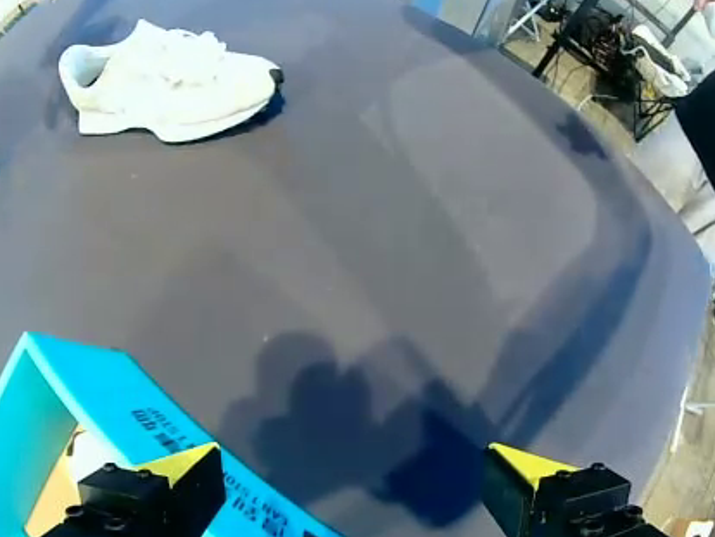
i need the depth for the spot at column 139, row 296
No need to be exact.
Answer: 31 cm
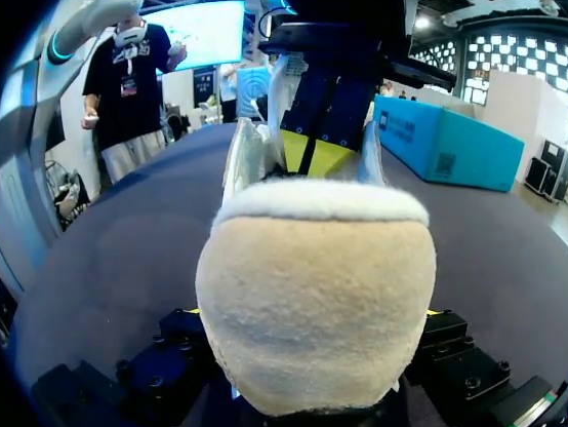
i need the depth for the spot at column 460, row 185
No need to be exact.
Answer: 32 cm
